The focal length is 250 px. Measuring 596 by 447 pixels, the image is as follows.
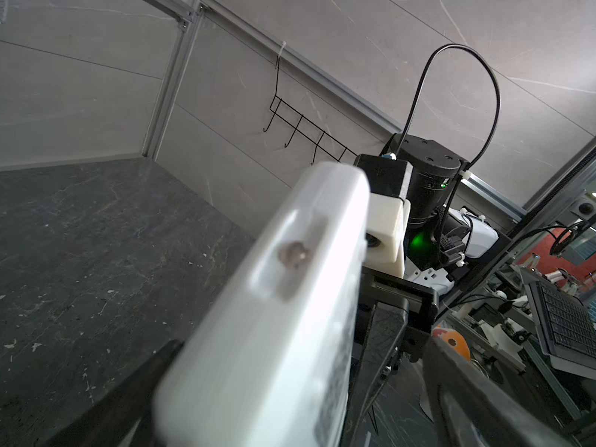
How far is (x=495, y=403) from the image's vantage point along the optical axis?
62 millimetres

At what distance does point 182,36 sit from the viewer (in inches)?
27.58

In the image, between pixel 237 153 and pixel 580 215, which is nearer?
pixel 580 215

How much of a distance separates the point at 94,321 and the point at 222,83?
25.03 inches

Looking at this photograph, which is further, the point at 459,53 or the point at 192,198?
the point at 192,198

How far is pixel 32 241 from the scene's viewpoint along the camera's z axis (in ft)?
1.462

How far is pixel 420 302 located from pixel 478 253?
30.9 cm

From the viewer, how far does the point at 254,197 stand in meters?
0.819

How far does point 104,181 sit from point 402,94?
0.781 m

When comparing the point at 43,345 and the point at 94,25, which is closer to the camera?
the point at 43,345

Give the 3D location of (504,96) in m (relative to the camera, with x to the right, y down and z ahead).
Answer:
(0.480, -0.276, 0.555)

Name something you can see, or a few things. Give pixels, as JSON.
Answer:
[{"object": "remote", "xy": [276, 310]}]

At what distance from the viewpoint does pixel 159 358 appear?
8.3 cm

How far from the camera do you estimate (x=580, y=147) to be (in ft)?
1.777

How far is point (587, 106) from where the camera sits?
518 mm

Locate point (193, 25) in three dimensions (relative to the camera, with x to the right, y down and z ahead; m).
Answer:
(-0.294, -0.527, 0.695)

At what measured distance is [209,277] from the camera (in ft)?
1.941

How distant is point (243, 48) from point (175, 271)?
0.586m
